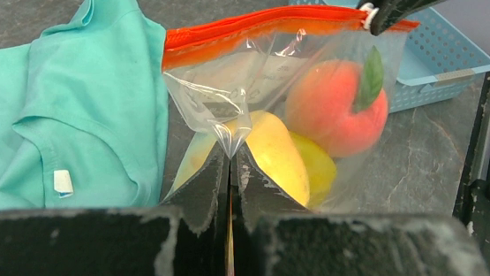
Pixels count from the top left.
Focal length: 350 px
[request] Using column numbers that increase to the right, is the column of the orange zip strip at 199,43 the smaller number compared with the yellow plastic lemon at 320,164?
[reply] Yes
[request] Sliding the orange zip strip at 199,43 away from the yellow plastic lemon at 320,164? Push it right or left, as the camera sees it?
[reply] Left
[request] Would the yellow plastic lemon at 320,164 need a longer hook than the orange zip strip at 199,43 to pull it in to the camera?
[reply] Yes
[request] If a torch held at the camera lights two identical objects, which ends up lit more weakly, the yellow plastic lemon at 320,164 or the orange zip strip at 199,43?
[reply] The yellow plastic lemon
